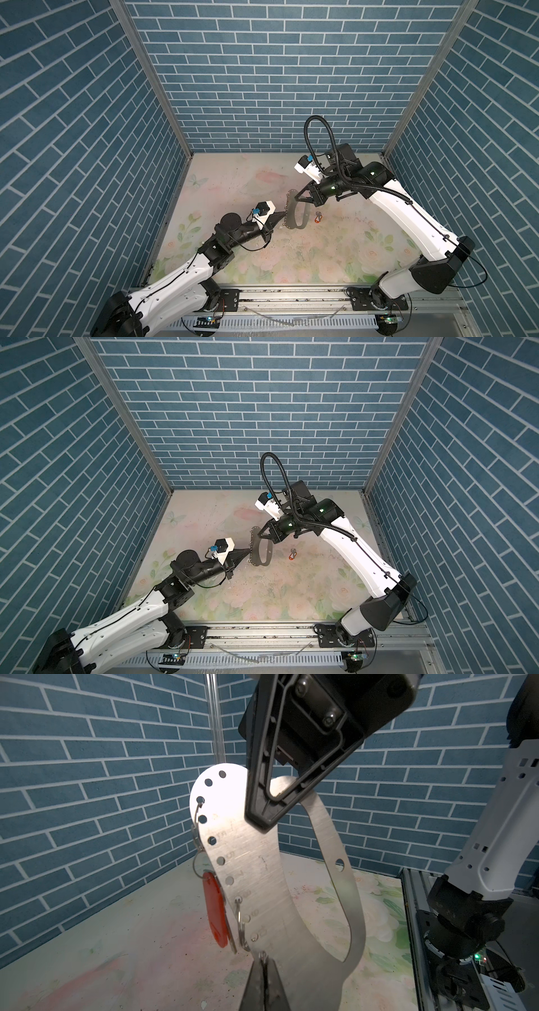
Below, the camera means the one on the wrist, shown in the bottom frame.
which of point column 129, row 692 and point column 436, row 962 does the camera see from farther away
Use a full sentence. Answer: Of point column 129, row 692 and point column 436, row 962, the one sitting further away is point column 129, row 692.
What's the distance to point column 374, row 693 from the camera position? Use a full sentence. Answer: Along the camera's viewing axis, point column 374, row 693 is 0.085 meters out.
Is point column 179, row 829 nearer to the camera than point column 419, row 795, or the other way round? Use a full sentence. Answer: Between point column 419, row 795 and point column 179, row 829, the one more in the foreground is point column 419, row 795.
How far is point column 156, row 922 from where the picture was taken? Use a full sentence. Answer: Relative to the camera, point column 156, row 922 sits at a depth of 0.469 meters.
Camera distance of point column 67, row 777? Use a full sentence. Answer: Point column 67, row 777 has a depth from the camera of 0.421 meters.
